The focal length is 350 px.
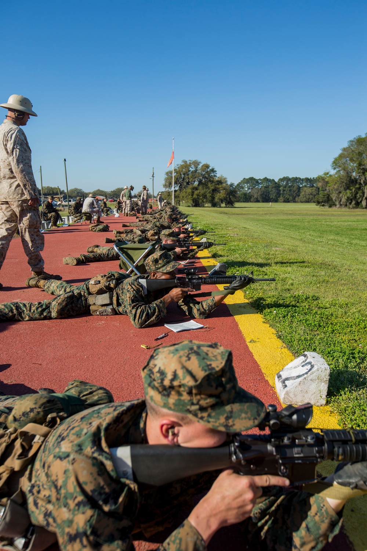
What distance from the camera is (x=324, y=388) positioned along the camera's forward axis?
10.7ft

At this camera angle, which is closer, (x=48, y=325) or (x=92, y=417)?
(x=92, y=417)

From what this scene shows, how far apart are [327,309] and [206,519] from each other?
186 inches

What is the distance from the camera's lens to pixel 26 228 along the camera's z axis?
712 centimetres

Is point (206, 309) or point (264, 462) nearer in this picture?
point (264, 462)

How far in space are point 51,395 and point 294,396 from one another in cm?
217

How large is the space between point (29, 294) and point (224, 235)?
10340 mm

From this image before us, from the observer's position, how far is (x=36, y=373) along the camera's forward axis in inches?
162

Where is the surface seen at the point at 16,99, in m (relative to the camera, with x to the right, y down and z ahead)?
(-3.21, -3.37, 6.78)

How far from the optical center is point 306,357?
11.3ft

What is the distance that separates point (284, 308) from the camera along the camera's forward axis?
19.1 feet

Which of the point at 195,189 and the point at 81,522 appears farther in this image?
the point at 195,189

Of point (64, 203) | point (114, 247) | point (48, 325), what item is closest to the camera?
point (48, 325)

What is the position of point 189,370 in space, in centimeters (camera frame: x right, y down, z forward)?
(3, 46, 170)

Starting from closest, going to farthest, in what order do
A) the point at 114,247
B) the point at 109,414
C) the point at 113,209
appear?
the point at 109,414, the point at 114,247, the point at 113,209

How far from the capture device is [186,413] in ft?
5.60

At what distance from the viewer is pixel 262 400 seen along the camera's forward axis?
3.43 meters

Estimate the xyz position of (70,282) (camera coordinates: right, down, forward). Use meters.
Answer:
(-2.63, 0.17, 8.20)

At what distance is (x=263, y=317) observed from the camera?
5.60 meters

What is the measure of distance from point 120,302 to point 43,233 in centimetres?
1444

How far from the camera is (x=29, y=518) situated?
1927mm

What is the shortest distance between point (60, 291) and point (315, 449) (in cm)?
563

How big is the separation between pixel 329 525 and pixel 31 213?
7.06 metres
